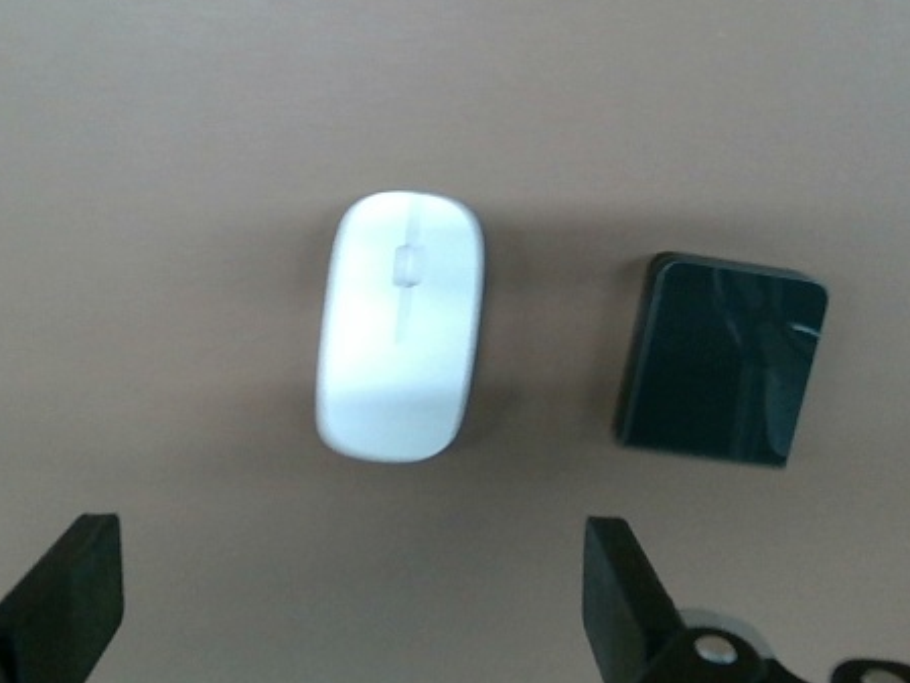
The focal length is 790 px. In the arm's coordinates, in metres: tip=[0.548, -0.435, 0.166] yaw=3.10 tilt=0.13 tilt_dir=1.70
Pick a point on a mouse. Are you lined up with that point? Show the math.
Mouse: pixel (404, 288)
Going straight down, the gripper lands at: (368, 312)
Gap right in the picture ≈ 0.015 m
Gap up in the picture ≈ 0.010 m
Picture right, in the arm's axes = (cos(yaw), sin(yaw)) = (cos(3.10), sin(3.10)) = (-0.999, 0.042)
Picture up, in the arm's axes = (-sin(yaw), cos(yaw)) = (-0.042, -0.999)
Move = gap right · picture right + gap up · picture up = 0.015 · (-0.999, 0.042) + 0.010 · (-0.042, -0.999) = (-0.015, -0.009) m
Goal = tip + move = (0.548, -0.435) + (-0.015, -0.009) = (0.533, -0.444) m
Length of the move = √((-0.015)² + (-0.009)²) = 0.017 m
Lined up (within 0.02 m)? 0.017 < 0.02, so yes
